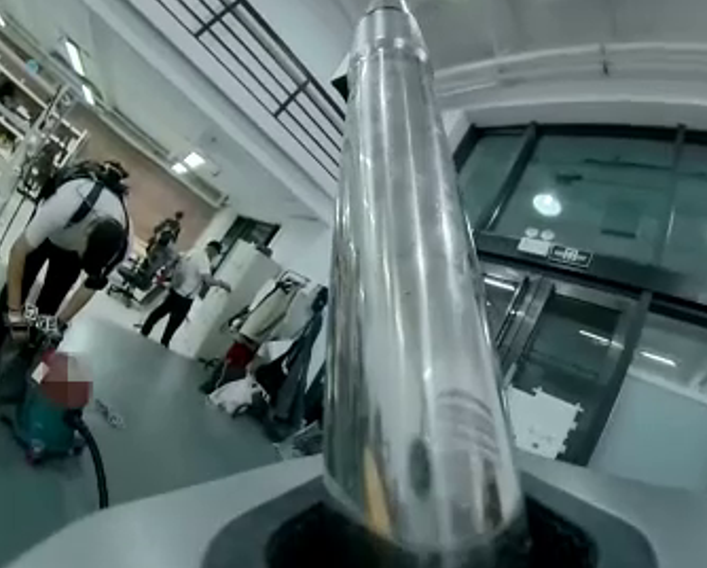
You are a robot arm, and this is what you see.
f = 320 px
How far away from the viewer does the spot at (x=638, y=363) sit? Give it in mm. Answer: 1679
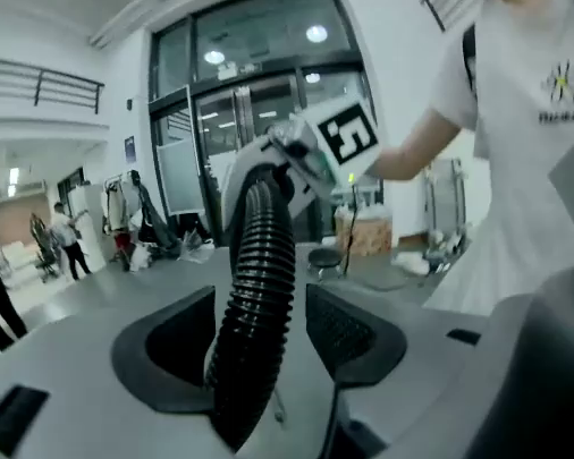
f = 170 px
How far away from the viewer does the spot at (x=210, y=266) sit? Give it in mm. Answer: 2289
